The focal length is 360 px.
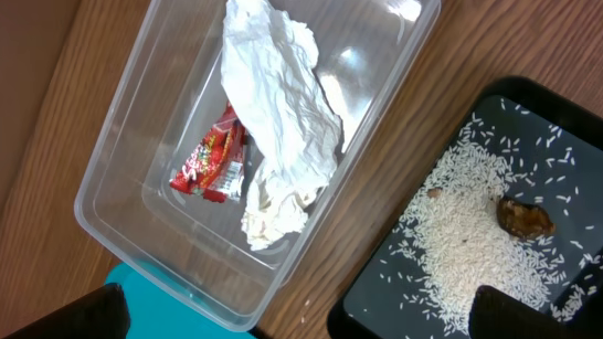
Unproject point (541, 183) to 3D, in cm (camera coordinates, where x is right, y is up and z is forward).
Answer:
(20.3, -1.2, 30.2)

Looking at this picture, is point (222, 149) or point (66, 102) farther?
point (66, 102)

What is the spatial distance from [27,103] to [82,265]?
0.670ft

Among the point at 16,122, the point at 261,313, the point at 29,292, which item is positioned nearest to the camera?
the point at 261,313

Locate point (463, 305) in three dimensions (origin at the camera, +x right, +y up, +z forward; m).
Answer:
(0.148, -0.124, 0.326)

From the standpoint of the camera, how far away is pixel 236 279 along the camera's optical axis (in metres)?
0.38

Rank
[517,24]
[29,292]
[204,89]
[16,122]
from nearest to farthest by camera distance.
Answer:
1. [517,24]
2. [204,89]
3. [16,122]
4. [29,292]

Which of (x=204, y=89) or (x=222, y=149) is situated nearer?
(x=222, y=149)

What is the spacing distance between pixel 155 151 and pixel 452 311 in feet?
1.08

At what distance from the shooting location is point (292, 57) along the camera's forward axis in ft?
1.02

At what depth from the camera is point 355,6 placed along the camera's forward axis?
1.077 ft

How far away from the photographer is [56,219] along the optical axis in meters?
0.44

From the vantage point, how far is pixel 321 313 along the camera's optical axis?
1.196 ft

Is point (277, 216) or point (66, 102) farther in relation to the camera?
point (66, 102)

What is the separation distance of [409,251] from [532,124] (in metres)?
0.15

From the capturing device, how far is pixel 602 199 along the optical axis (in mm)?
293

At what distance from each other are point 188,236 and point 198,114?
0.13 m

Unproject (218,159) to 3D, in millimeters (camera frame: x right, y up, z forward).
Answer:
(-76, 9, 327)

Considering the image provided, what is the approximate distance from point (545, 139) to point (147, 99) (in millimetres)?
339

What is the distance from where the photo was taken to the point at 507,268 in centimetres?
31.4

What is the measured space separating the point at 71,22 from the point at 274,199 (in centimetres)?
31.7

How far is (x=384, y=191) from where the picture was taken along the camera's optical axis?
33.8cm

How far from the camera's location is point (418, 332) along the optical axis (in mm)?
340
